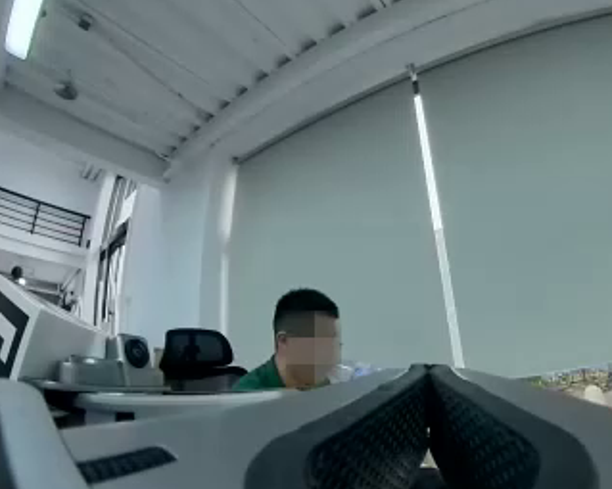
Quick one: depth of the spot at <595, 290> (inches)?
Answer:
About 28.5 inches from the camera.
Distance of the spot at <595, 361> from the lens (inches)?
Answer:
Close to 26.8 inches.
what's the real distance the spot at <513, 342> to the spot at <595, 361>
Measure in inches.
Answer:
Somewhere around 13.6 inches.
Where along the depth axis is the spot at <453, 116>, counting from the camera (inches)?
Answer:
Looks like 51.8 inches.
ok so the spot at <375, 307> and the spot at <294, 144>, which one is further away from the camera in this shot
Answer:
The spot at <294, 144> is more distant.
